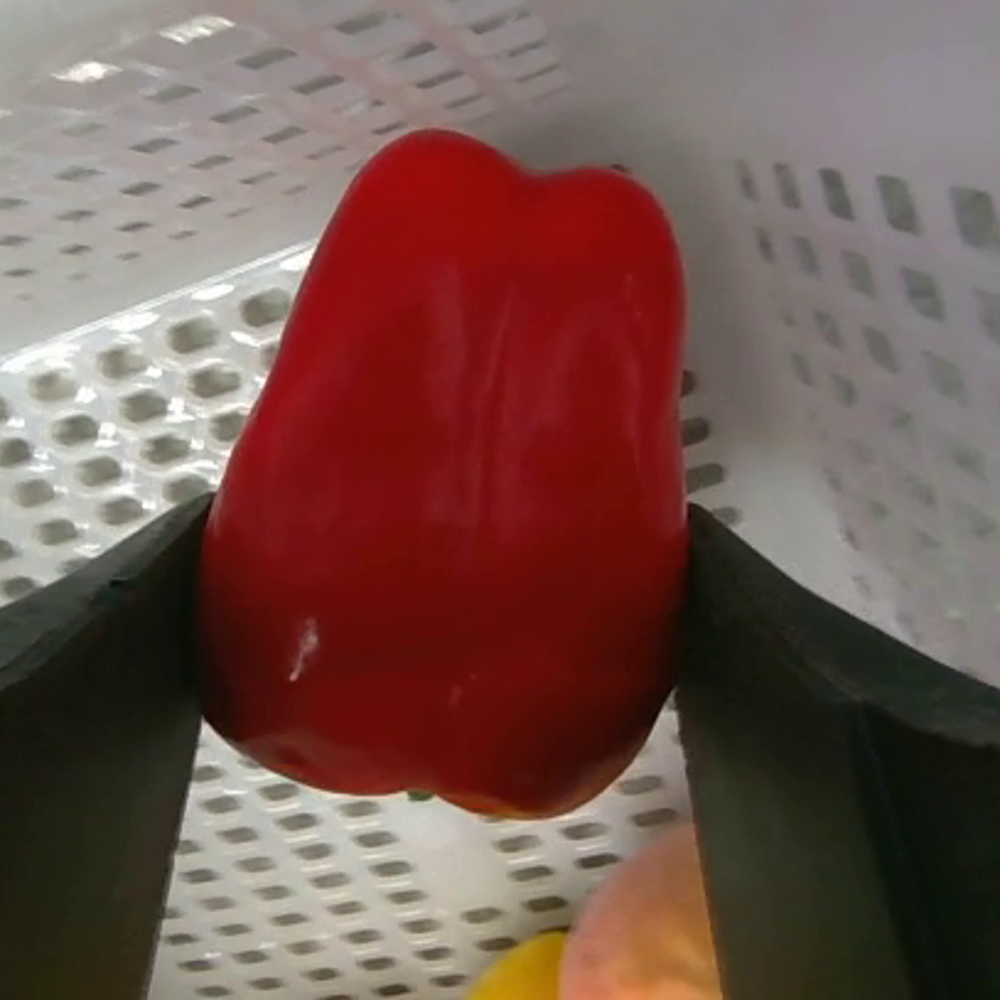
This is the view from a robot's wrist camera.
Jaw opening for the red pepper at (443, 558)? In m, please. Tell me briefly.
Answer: Something like 0.054 m.
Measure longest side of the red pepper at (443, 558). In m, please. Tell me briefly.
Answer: Looks like 0.076 m.
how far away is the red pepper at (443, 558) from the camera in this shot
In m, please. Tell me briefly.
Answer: Maybe 0.109 m.
